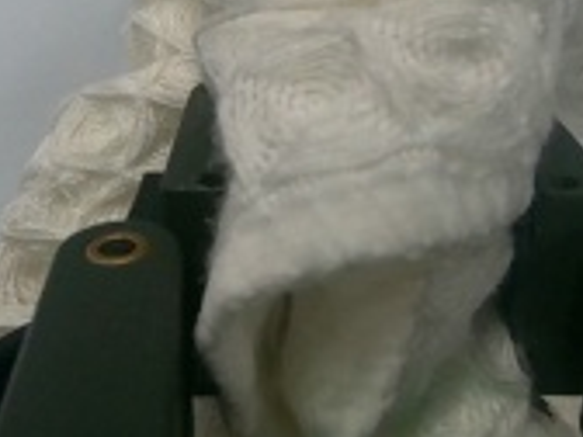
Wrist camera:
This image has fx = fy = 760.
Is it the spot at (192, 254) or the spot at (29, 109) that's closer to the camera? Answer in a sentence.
The spot at (192, 254) is nearer the lens.
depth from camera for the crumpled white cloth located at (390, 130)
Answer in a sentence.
It's 70 mm away.
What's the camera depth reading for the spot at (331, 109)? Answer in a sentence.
It's 73 mm away.
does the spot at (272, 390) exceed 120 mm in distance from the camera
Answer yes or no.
No.
